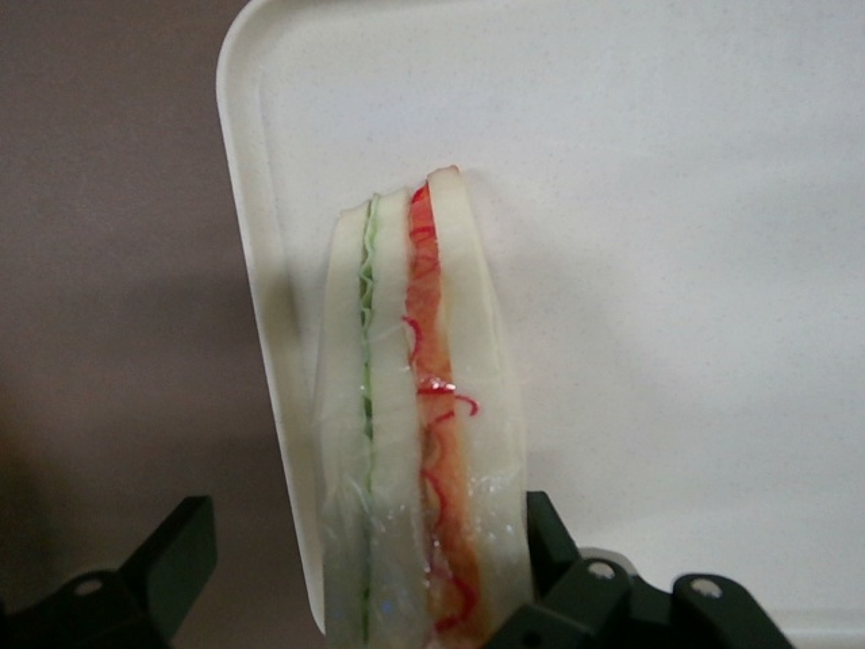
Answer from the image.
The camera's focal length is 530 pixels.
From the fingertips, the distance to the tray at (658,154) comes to 14 cm.
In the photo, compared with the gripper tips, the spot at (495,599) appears lower.
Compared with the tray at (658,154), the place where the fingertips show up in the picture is lower.
